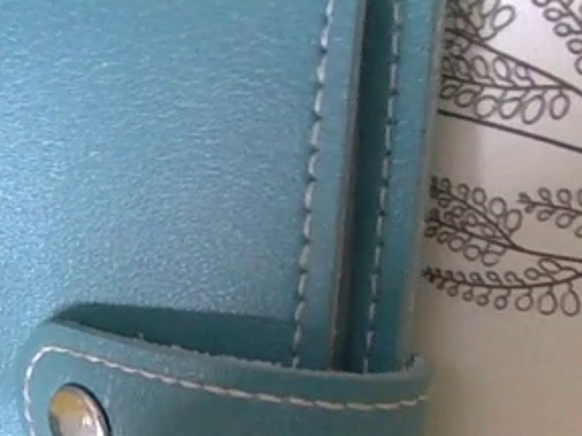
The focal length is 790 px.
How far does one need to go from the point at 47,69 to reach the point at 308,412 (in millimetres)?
45

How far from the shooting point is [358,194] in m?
0.08

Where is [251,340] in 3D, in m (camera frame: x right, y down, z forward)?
(-0.004, 0.013, 0.080)

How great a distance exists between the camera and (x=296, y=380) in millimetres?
74

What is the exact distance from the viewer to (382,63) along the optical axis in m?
0.07

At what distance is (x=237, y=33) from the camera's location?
7.5cm

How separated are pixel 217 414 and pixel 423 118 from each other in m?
0.04

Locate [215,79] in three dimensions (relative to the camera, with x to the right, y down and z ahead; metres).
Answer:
(-0.007, -0.013, 0.077)

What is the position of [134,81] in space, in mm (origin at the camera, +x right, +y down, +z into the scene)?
(-16, -14, 80)

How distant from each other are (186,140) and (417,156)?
0.02m

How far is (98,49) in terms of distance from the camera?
81 millimetres

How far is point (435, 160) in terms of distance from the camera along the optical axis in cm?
8.2

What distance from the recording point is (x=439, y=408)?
0.09m

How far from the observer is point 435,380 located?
87mm

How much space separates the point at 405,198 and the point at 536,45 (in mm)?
19

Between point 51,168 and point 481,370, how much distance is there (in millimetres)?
51

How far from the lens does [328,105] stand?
0.07 meters
